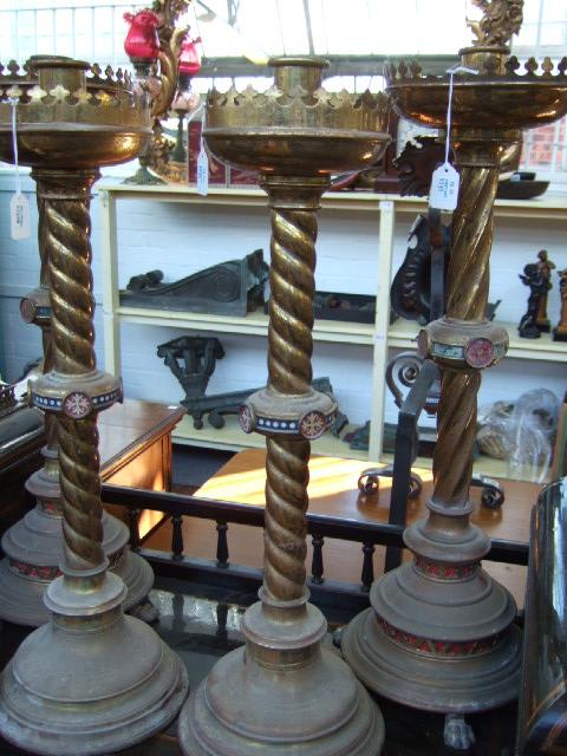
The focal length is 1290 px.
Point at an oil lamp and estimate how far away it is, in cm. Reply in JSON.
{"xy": [186, 92], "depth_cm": 310.4}
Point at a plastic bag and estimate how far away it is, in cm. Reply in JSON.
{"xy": [521, 434], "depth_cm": 307.0}
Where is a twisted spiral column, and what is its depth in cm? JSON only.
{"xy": [288, 377], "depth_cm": 147.8}
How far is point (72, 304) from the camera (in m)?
1.548
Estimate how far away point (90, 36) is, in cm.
358.6
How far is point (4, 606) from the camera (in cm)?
174.0
